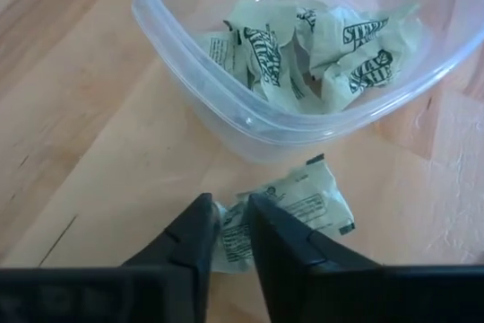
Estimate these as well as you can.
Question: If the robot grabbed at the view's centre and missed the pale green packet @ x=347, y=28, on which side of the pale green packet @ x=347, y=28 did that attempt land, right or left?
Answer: Left.

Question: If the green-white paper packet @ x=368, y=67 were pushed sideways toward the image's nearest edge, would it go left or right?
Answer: Right.

